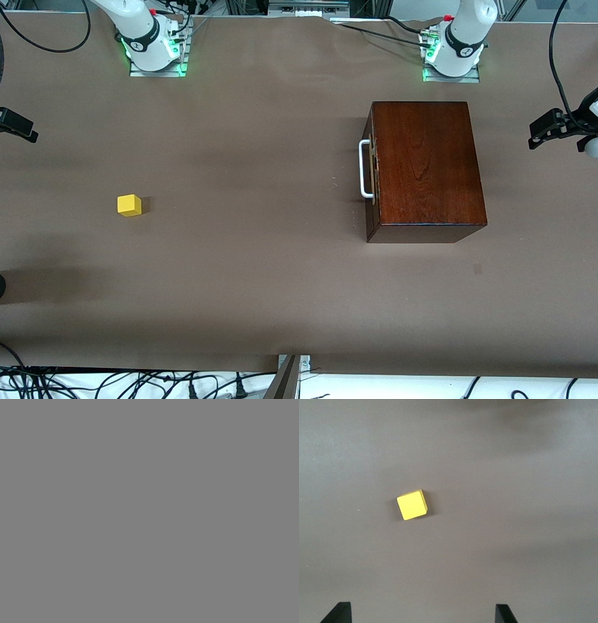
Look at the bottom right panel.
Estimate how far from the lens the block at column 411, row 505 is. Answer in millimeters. 497
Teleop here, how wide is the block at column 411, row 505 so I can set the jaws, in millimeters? 57
